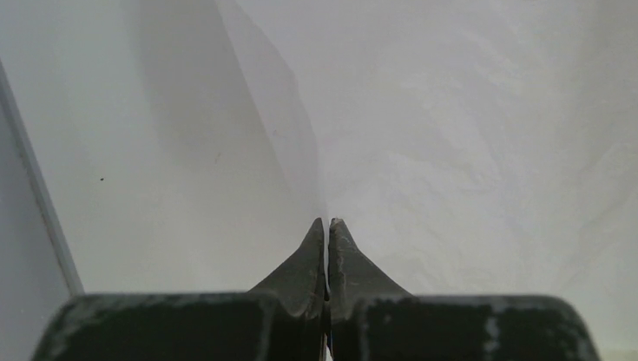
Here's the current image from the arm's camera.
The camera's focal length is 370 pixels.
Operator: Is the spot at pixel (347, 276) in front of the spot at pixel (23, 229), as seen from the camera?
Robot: yes
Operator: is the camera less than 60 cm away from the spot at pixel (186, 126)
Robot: yes
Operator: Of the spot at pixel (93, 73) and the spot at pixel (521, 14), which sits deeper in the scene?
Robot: the spot at pixel (93, 73)
